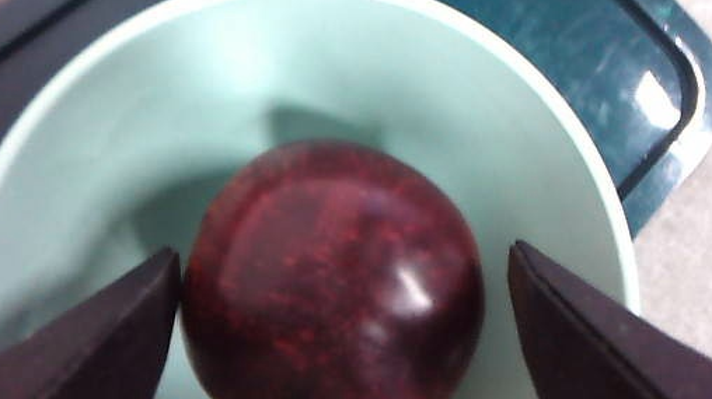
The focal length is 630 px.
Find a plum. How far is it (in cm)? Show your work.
Location: (334, 284)
Endpoints: (192, 249), (477, 338)
Size in pixels = √((477 - 192)² + (338 - 249)²) = 299 px
True size ≈ 5.3 cm
Distance = focal length × true size / size in pixels = 630 × 5.3 / 299 = 11.2 cm
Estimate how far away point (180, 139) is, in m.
0.153
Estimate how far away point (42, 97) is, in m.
0.112
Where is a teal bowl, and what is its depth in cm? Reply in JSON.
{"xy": [86, 137], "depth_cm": 12.5}
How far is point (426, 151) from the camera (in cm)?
16.4
